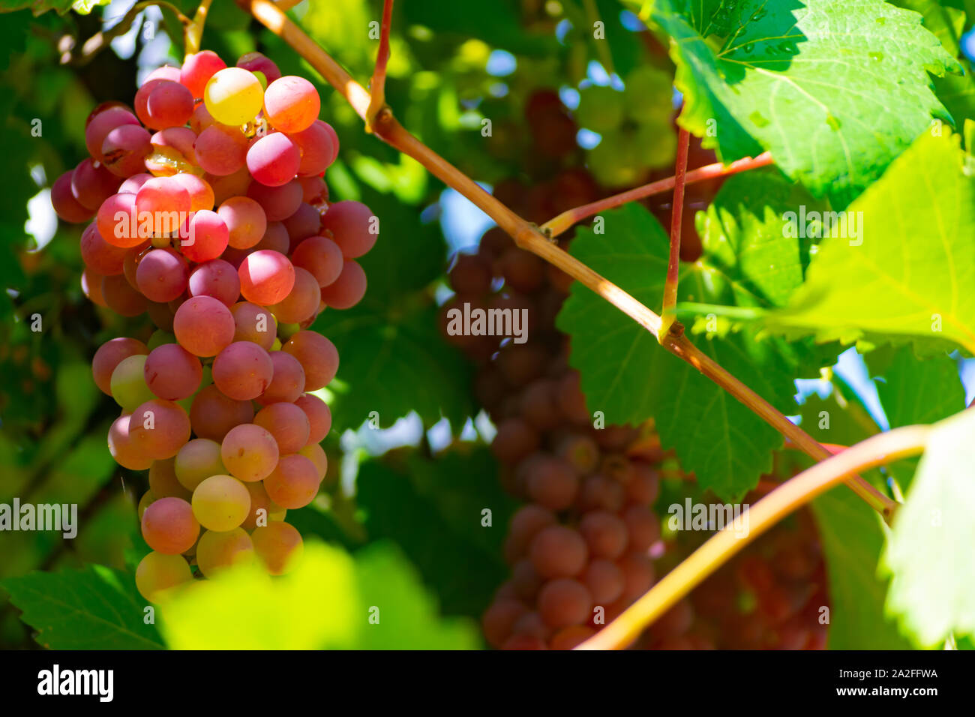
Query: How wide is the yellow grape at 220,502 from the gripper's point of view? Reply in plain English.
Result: My estimate is 0.6in.
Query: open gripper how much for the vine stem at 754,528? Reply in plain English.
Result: The vine stem at 754,528: about 0.2in.
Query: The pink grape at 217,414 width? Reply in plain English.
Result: That'd be about 0.7in.
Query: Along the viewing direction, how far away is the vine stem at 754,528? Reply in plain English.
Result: The vine stem at 754,528 sits about 11.3in away.
